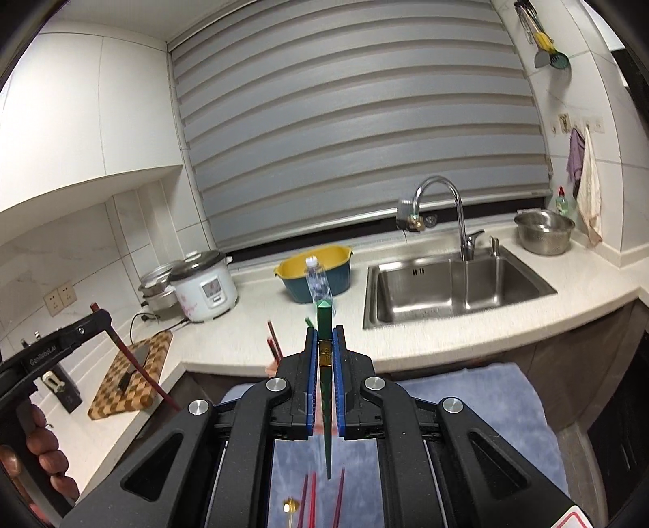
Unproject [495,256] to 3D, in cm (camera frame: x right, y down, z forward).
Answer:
(65.0, -6.3, 80.7)

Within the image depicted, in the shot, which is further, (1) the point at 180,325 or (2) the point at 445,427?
(1) the point at 180,325

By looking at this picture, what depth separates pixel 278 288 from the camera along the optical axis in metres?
1.03

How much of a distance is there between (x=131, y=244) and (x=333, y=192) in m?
1.02

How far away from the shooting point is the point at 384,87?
78.5 cm

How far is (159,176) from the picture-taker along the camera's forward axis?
1.00 metres

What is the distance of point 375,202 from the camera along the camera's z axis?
99.4cm

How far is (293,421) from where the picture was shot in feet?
0.21

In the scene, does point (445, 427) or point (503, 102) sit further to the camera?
point (503, 102)

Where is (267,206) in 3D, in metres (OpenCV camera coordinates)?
(-0.264, -0.298, 1.080)

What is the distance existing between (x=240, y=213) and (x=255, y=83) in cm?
62.1

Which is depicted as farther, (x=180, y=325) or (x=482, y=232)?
(x=180, y=325)

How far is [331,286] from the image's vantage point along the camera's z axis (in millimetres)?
810

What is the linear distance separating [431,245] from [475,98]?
68.9cm

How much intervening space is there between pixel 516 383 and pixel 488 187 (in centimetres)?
83.1

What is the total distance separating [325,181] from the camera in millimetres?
993

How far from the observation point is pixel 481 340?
45.8 centimetres
